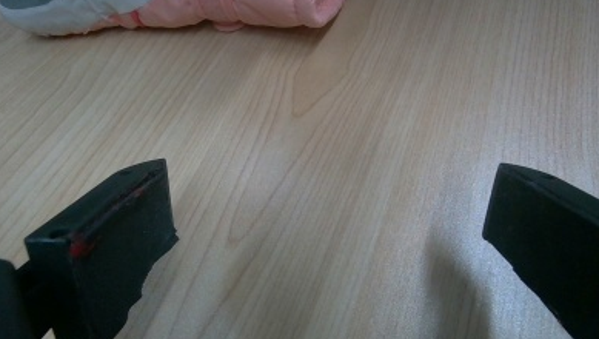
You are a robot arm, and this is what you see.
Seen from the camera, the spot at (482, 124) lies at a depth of 13.3cm.
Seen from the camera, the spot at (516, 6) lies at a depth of 16.2cm.
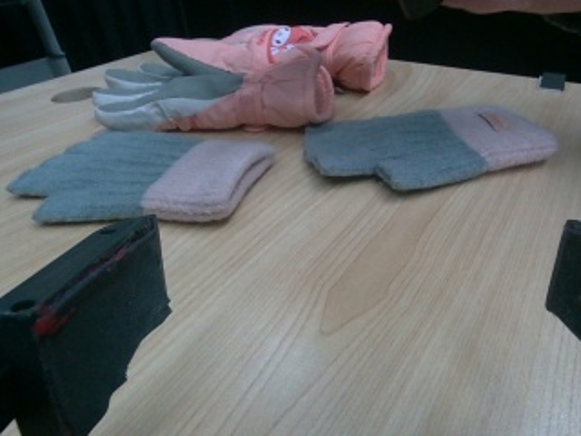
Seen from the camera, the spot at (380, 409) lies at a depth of 13.1cm.
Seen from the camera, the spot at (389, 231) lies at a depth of 20.6cm.
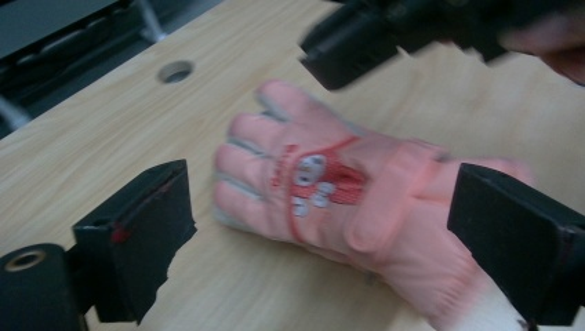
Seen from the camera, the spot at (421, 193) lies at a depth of 16.0cm.
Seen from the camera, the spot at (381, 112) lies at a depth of 31.8cm.
